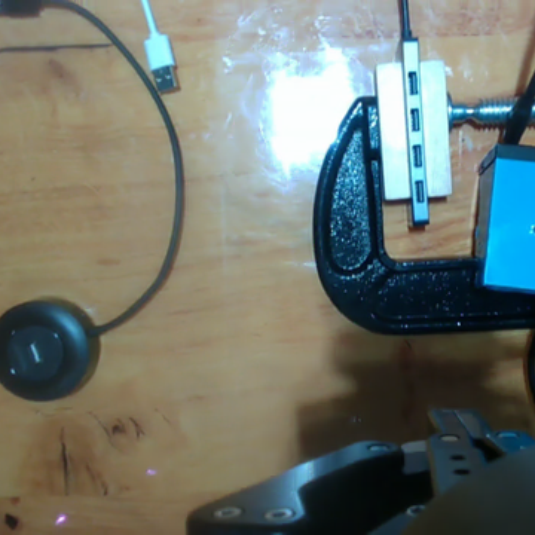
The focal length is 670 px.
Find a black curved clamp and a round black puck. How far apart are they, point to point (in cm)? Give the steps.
Black curved clamp: pixel (416, 296), depth ≈ 40.0 cm
Round black puck: pixel (43, 351), depth ≈ 39.3 cm
Difference in the image plane ≈ 22.1 cm
Depth difference = 40.0 - 39.3 = 0.7 cm
Straight-line distance = √(difference in the image plane² + depth difference²) = √(22.1² + 0.7²) = 22.1 cm
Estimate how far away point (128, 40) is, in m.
0.398
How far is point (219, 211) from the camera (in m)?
0.407
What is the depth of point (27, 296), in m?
0.410
